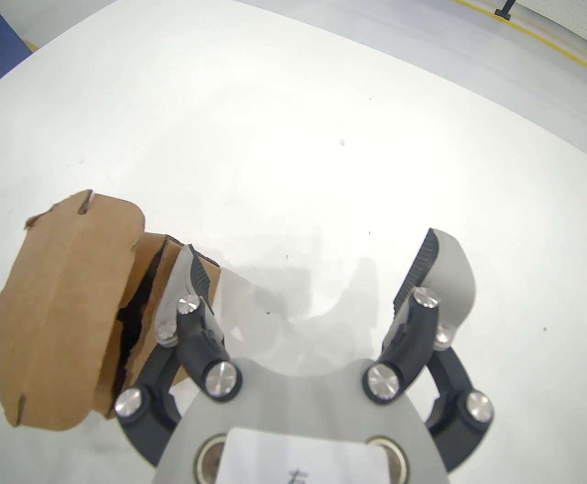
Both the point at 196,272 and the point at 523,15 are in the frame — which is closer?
the point at 196,272

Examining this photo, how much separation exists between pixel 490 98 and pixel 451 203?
5.601 ft

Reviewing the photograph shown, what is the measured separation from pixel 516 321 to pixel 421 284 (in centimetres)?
18.1

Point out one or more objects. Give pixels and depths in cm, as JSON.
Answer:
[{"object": "white label", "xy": [301, 463], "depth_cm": 4.4}]

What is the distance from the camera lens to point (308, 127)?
0.25m

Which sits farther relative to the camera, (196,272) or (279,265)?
(279,265)

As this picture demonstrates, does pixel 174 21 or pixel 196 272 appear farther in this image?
pixel 174 21

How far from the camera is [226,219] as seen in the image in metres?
0.20

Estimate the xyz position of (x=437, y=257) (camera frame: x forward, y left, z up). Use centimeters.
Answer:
(8.1, -4.9, -1.0)

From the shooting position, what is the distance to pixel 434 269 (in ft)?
0.26

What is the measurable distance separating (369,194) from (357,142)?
0.221ft

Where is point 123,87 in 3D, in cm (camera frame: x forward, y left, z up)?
(26.1, 23.4, 18.4)

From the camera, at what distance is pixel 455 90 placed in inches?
11.42

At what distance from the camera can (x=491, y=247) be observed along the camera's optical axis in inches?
8.11

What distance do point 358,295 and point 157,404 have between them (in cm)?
15.1

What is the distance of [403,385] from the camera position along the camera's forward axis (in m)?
0.06

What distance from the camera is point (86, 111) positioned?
0.24 m

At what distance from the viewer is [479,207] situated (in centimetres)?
22.2
